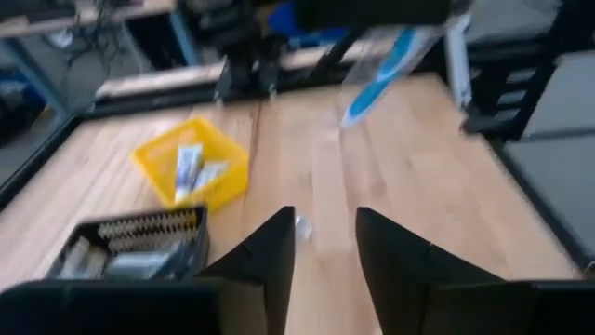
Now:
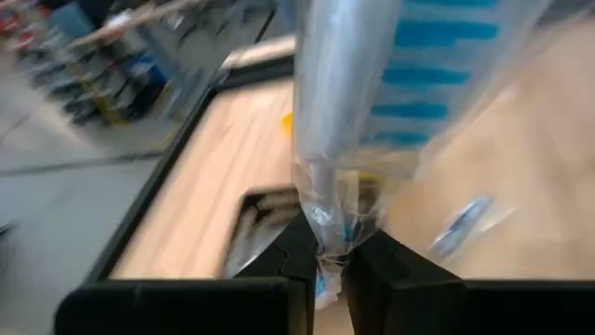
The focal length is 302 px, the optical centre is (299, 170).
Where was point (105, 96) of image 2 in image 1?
out of view
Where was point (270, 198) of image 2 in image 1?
[104, 228]
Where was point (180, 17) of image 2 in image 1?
[68, 36]
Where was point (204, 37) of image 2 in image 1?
[96, 61]
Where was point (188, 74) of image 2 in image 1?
[75, 99]
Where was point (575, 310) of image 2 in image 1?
on the gripper
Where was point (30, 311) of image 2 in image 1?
out of view
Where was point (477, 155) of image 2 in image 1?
[303, 183]
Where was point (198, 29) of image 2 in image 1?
[90, 51]
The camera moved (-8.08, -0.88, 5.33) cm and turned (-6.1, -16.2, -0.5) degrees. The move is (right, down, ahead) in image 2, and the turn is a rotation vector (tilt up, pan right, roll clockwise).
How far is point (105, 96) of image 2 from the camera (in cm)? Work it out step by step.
In image 1: out of view, so can't triangulate
Depth by eye: about 256.9 cm
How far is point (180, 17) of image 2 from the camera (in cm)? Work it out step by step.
In image 1: (68, 36)
Lens distortion: small
Corrected for the turn = (68, 36) rotated by (6.1, 16.2, 0.5) degrees = (175, 18)
Disparity in x = 175 - 180 = -5 px, too small to triangulate
Depth by eye: about 369.5 cm
